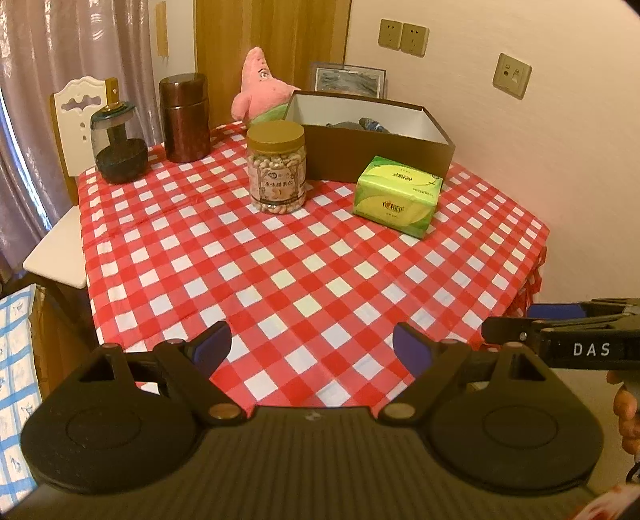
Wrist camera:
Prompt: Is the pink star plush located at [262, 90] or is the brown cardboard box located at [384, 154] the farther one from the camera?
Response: My answer is the pink star plush.

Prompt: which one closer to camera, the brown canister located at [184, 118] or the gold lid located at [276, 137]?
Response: That's the gold lid.

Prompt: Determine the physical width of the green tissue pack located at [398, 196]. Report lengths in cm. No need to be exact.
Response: roughly 13 centimeters

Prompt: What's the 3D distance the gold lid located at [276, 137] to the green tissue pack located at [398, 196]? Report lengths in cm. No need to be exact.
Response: Estimated: 21 centimeters.

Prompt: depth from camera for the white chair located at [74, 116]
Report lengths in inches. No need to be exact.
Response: I'd estimate 29 inches.

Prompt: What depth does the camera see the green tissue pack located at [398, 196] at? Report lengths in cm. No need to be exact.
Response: About 45 centimeters from the camera.

